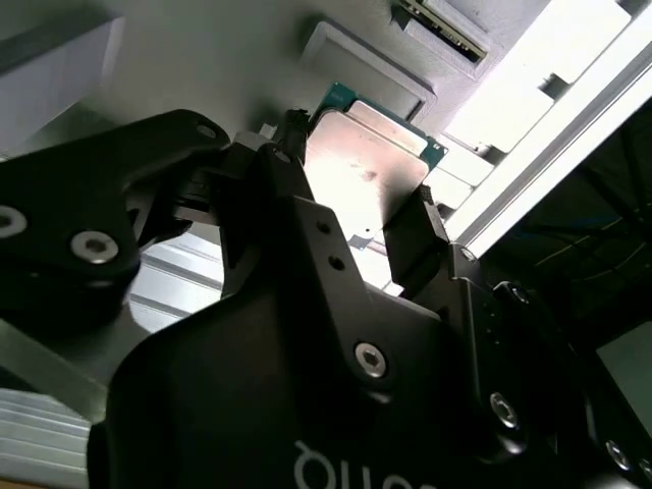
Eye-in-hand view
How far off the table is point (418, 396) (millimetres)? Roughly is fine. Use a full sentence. Measured up from the table, point (418, 396) is at 143 mm.
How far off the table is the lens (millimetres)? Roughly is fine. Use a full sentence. The camera is 181 mm above the table.
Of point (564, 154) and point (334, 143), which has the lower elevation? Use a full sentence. Of point (564, 154) and point (334, 143), point (564, 154) is lower.
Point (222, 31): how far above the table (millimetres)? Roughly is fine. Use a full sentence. Measured up from the table, point (222, 31) is at 0 mm.
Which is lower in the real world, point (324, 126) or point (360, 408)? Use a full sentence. Of point (324, 126) and point (360, 408), point (324, 126) is lower.
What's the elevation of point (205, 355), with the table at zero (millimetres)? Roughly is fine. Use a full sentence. Point (205, 355) is 144 mm above the table.
